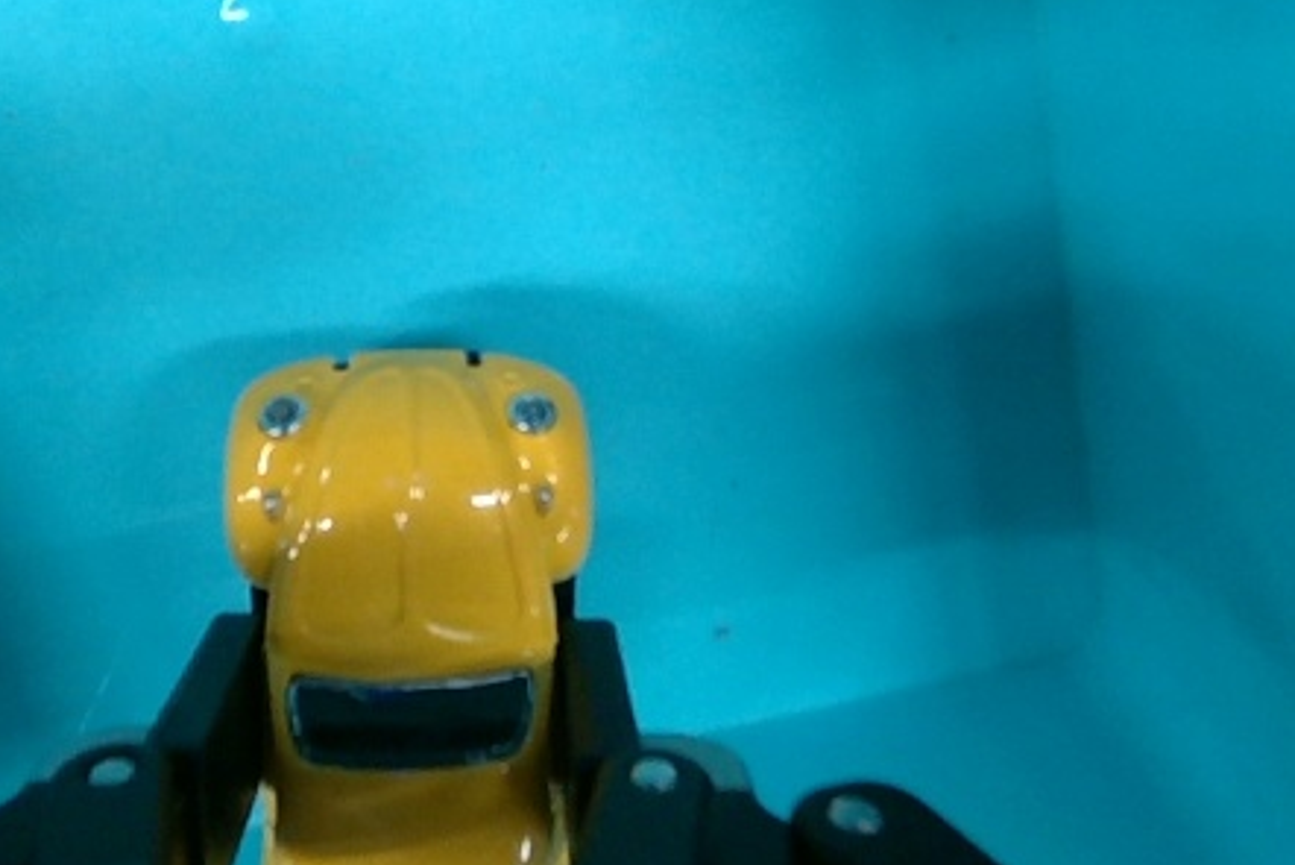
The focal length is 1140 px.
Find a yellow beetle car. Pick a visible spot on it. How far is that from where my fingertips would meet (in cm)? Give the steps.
Where the fingertips would meet: pixel (419, 684), depth ~ 16.4 cm
Yellow beetle car: pixel (399, 587), depth ~ 13.1 cm
Ahead = object depth - fingertip depth = 13.1 - 16.4 = -3.3 cm
Right of the fingertips ~ 0.0 cm
Down from the fingertips ~ -2.3 cm
Total distance = sqrt(ahead**2 + right**2 + down**2) = sqrt((-3.3)**2 + 0.0**2 + (-2.3)**2) = 4.0 cm
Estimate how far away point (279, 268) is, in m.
0.18
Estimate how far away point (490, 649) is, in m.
0.13
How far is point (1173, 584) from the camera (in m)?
0.17
